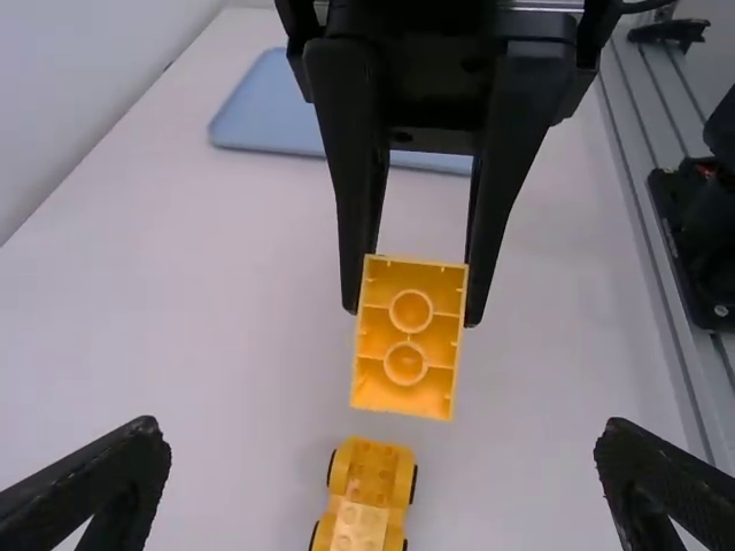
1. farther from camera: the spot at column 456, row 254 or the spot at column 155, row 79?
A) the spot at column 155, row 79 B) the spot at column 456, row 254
A
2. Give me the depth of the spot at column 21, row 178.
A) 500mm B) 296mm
A
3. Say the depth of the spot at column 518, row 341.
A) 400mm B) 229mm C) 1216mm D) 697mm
A
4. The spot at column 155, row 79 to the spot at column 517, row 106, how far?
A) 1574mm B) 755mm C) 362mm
B
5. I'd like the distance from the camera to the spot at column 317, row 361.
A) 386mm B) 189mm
A
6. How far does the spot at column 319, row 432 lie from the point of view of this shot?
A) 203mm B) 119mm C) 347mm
C
